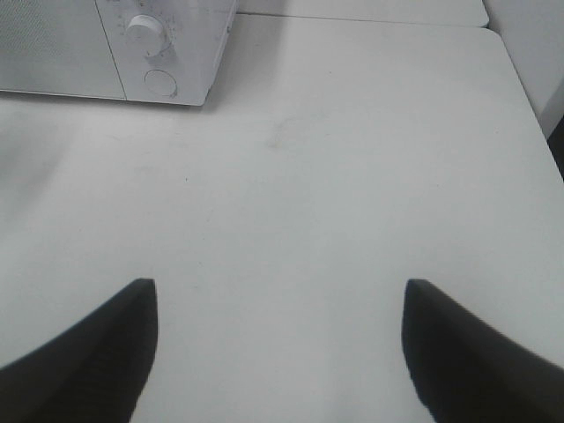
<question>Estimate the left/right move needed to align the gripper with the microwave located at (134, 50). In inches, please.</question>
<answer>Left: 6 inches.</answer>
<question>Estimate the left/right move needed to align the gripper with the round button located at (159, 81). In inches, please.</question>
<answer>Left: 5 inches.</answer>
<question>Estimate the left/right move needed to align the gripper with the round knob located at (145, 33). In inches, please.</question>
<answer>Left: 5 inches.</answer>
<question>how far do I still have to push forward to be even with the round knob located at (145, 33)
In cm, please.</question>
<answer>About 36 centimetres.</answer>
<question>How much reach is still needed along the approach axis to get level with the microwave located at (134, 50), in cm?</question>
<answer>About 39 centimetres.</answer>
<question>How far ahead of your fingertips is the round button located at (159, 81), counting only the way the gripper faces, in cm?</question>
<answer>About 41 centimetres.</answer>
